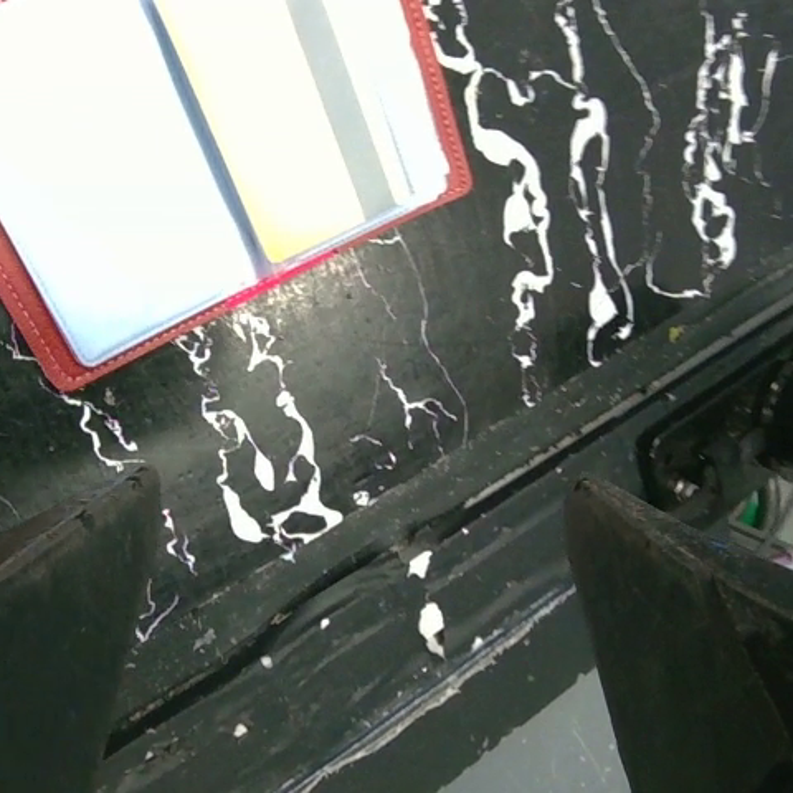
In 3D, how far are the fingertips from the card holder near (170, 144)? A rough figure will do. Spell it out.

Twelve centimetres

